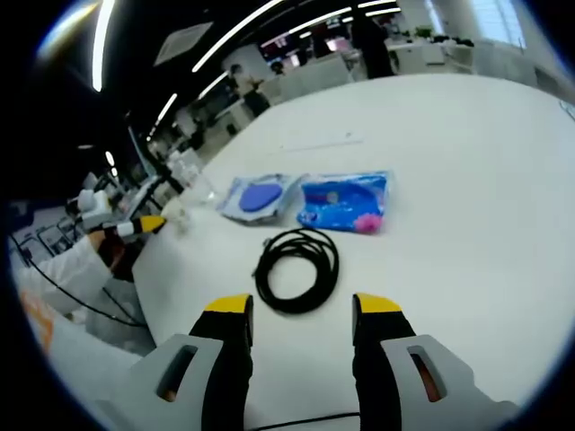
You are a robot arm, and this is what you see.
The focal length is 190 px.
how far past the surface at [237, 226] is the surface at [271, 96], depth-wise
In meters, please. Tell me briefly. Just about 2.049 metres.
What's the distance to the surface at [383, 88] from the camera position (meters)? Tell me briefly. I'd estimate 0.559 metres.
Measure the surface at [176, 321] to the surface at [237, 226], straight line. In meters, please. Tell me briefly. Roughly 0.234 metres.
